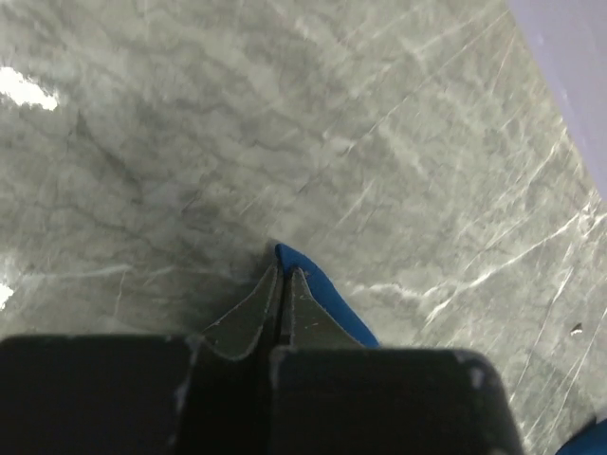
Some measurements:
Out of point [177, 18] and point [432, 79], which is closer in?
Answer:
point [177, 18]
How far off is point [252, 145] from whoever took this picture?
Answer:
approximately 5.7 inches
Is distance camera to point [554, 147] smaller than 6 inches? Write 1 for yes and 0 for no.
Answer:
0
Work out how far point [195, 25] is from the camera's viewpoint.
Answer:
approximately 5.0 inches
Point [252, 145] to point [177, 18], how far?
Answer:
approximately 1.9 inches
